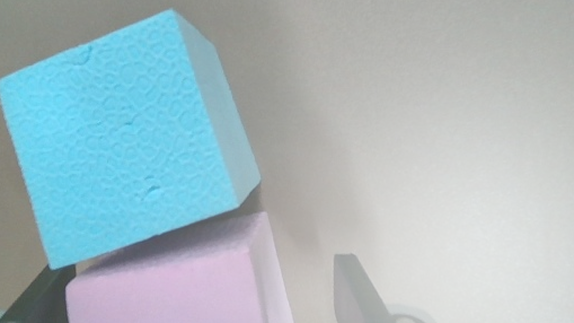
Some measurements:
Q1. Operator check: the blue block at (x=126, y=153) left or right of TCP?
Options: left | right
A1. left

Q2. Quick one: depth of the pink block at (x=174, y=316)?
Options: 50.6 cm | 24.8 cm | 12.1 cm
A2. 12.1 cm

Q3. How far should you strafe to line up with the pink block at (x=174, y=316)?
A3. Left: 0.7 cm.

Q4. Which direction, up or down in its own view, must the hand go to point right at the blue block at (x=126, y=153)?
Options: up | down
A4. up

